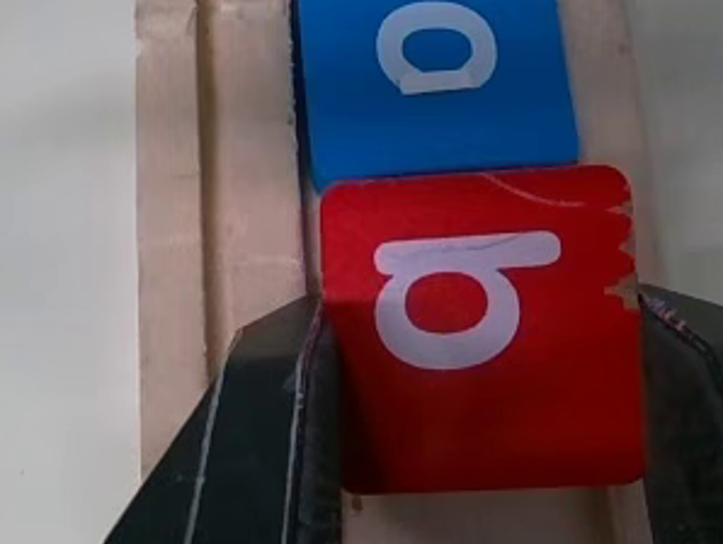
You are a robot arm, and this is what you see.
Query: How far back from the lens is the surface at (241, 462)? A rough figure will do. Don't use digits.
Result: Seven centimetres
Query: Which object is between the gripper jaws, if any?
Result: The red letter tile
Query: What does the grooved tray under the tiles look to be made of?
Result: Pale wood
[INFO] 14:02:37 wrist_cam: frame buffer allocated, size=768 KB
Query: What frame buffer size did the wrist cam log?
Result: The log shows a frame buffer size of 768 KB.
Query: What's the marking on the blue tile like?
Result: A white rounded letter shape
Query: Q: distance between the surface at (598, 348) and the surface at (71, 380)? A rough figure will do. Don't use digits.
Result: Seven centimetres
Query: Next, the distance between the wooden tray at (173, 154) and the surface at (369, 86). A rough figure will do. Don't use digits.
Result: Three centimetres
